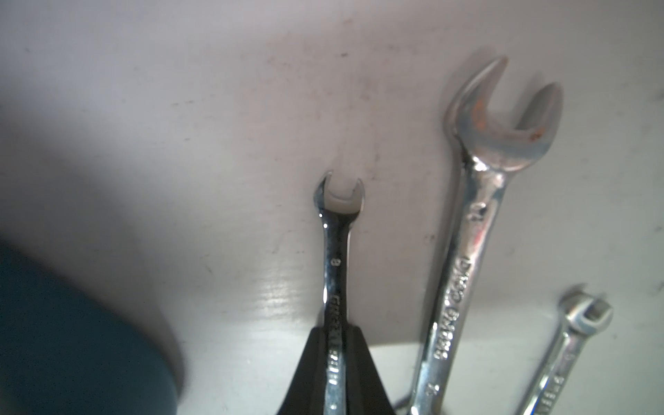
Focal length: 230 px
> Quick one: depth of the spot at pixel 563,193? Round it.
8 centimeters from the camera.
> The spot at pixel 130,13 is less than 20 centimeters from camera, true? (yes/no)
Yes
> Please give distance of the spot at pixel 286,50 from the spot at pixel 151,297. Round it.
Approximately 10 centimeters.
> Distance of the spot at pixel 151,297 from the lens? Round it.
The depth is 10 centimeters.
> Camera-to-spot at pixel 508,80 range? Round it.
Roughly 7 centimeters from the viewpoint.
